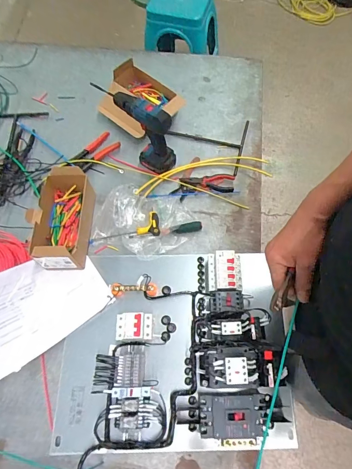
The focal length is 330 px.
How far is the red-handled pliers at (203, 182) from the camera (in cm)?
90.0
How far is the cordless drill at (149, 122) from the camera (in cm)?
84.6
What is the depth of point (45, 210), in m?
0.761
